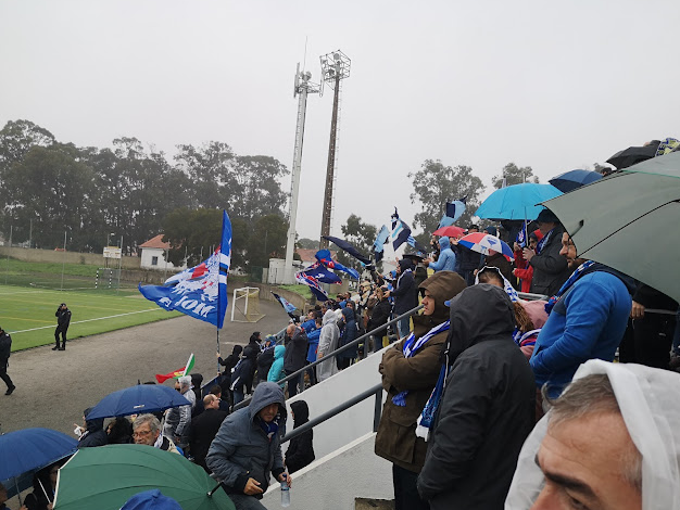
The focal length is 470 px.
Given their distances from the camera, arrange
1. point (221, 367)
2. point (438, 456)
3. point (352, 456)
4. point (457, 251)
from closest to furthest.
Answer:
point (438, 456) < point (352, 456) < point (457, 251) < point (221, 367)

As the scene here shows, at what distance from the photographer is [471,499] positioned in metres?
2.12

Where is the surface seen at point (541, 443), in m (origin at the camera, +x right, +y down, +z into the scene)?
(0.42, 0.39, 0.99)

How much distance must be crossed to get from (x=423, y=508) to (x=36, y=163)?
7440cm

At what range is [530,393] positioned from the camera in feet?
7.15

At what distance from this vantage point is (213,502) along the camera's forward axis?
2.70m

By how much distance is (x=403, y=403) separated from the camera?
115 inches

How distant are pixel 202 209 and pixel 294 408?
57246mm

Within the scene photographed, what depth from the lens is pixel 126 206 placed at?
7400 centimetres

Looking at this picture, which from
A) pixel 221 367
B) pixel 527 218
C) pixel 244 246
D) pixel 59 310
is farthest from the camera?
pixel 244 246

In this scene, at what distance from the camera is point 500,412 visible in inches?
84.2

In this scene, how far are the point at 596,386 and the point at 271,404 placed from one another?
9.43 feet

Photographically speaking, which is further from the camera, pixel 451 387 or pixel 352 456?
pixel 352 456

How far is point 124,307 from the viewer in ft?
103

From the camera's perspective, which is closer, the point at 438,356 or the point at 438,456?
the point at 438,456

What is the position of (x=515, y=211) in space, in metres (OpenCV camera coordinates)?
(2.00, -0.50, 5.41)

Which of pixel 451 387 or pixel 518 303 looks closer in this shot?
pixel 451 387

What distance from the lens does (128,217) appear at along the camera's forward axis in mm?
74369

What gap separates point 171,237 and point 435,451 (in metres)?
60.6

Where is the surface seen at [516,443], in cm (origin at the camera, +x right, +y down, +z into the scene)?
(81, 86, 216)

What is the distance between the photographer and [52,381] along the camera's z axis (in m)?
13.1

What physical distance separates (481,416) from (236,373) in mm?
7877

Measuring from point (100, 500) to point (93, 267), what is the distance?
2318 inches
